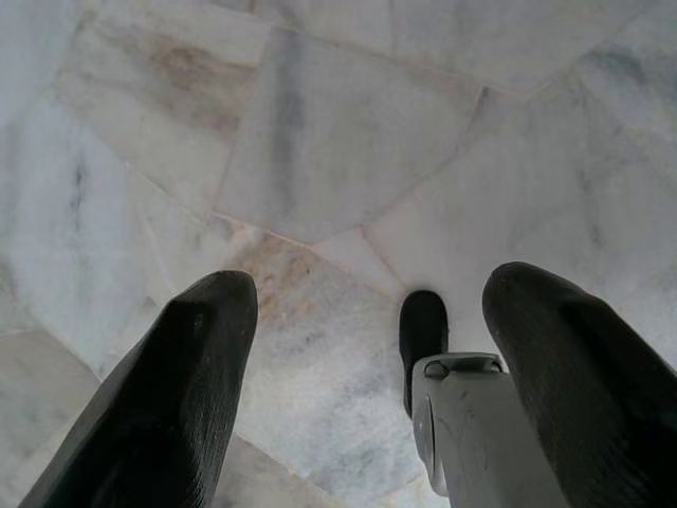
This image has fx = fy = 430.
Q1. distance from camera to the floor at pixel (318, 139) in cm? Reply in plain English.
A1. 67.1 centimeters from the camera.

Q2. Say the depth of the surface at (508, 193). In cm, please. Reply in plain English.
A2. Roughly 63.8 centimeters.

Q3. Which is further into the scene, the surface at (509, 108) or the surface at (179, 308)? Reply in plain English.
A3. The surface at (509, 108) lies farther out.

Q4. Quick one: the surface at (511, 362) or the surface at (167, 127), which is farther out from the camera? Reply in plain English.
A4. The surface at (167, 127) is further.

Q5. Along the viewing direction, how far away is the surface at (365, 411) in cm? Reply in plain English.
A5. It's roughly 66.7 centimeters from the lens.

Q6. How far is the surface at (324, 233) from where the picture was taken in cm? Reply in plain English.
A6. Somewhere near 67.2 centimeters.

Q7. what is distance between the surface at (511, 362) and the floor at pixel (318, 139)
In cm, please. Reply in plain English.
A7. About 61.6 centimeters.

